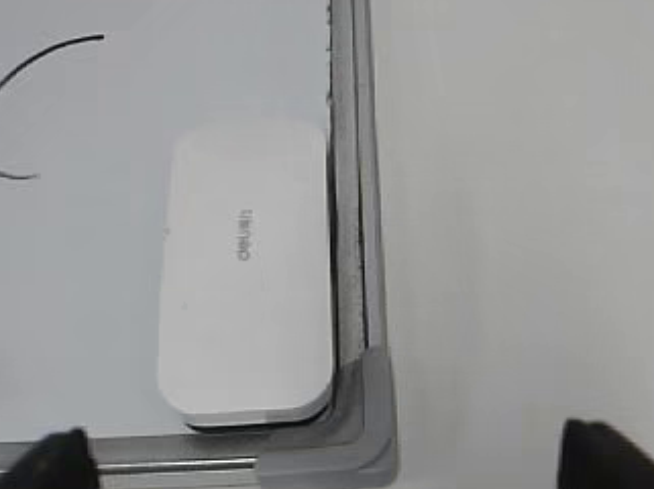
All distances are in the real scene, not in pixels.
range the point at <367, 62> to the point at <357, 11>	3.5 cm
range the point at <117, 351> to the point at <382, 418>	10.7 cm
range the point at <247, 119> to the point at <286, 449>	16.7 cm
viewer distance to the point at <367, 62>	45.8 cm
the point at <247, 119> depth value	44.5 cm
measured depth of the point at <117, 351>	37.8 cm
